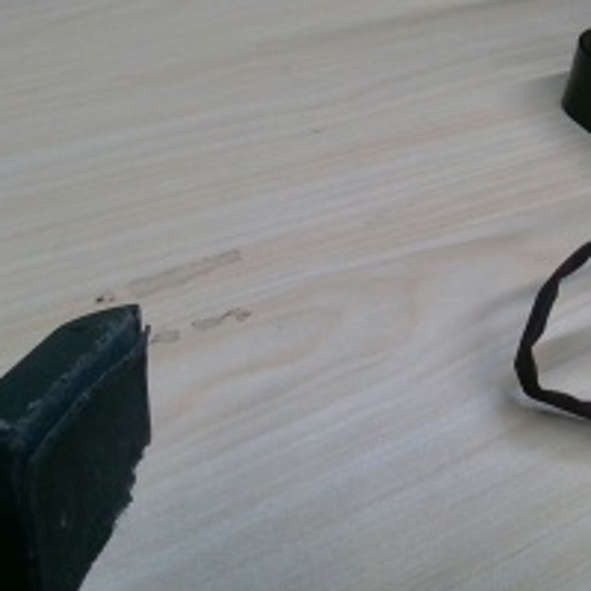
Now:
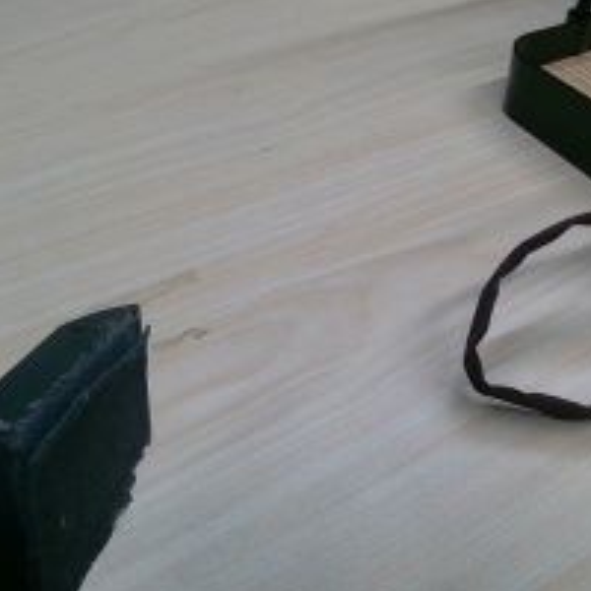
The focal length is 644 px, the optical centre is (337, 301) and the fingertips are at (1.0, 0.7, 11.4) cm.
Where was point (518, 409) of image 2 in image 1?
[569, 416]
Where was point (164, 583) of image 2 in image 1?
[173, 578]
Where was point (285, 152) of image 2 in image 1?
[335, 135]
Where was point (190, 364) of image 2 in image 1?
[231, 346]
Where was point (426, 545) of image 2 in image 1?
[468, 550]
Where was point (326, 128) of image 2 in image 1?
[379, 113]
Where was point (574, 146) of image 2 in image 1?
out of view
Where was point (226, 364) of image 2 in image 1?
[267, 349]
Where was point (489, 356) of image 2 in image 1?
[543, 359]
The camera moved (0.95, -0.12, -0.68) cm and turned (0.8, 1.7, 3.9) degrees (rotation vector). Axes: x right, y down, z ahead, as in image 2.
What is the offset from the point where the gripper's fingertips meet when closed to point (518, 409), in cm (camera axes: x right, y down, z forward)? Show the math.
In image 1: (569, 416)
Lens distortion: small
Corrected for the turn = (569, 416) rotated by (-0.8, -1.7, -3.9) degrees = (556, 409)
Parallax in x = 556 - 518 = 38 px
Pixels from centre = 556 - 337 = 219 px
Depth = (focal length × move right - pixels from centre × move ahead) / parallax = (644 × 0.95 - 219 × (-0.68)) / 38 = (611.8 - (-148.92)) / 38 = 760.72 / 38 = 20.0 cm
Right of the camera = (x - centre x) × depth / focal length = (518 - 337) × 20.0 / 644 = 5.6 cm
Down from the camera = (y - centre y) × depth / focal length = (409 - 301) × 20.0 / 644 = 3.4 cm
Offset = (right, down, depth) - fingertips = (5.6, 3.4, 20.0) - (1.0, 0.7, 11.4) = (4.6, 2.7, 8.6) cm
If I closed now, would that point be between the fingertips? no
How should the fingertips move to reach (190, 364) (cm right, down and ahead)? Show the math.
In image 1: (231, 346)
Lens distortion: small
Corrected for the turn = (231, 346) rotated by (-0.8, -1.7, -3.9) degrees = (215, 363)
Parallax in x = 215 - 190 = 25 px
Pixels from centre = 215 - 337 = -122 px
Depth = (focal length × move right - pixels from centre × move ahead) / parallax = (644 × 0.95 - (-122) × (-0.68)) / 25 = (611.8 - 82.96) / 25 = 528.84 / 25 = 21.2 cm
Right of the camera = (x - centre x) × depth / focal length = (190 - 337) × 21.2 / 644 = -4.8 cm
Down from the camera = (y - centre y) × depth / focal length = (364 - 301) × 21.2 / 644 = 2.1 cm
Offset = (right, down, depth) - fingertips = (-4.8, 2.1, 21.2) - (1.0, 0.7, 11.4) = (-5.8, 1.4, 9.8) cm
If I closed now, would that point be between the fingertips? no
